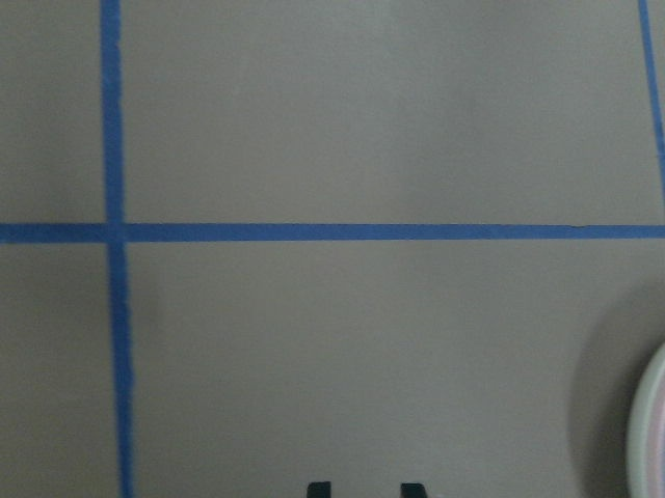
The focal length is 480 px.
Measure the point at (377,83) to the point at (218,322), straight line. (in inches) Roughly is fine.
7 inches
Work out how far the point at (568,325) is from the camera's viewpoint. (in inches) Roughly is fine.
13 inches
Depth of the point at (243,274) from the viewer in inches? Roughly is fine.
11 inches
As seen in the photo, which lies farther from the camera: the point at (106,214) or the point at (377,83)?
the point at (377,83)
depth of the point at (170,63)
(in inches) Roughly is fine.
11 inches
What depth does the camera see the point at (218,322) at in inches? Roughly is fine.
10 inches
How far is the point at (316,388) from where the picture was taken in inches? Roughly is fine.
11 inches
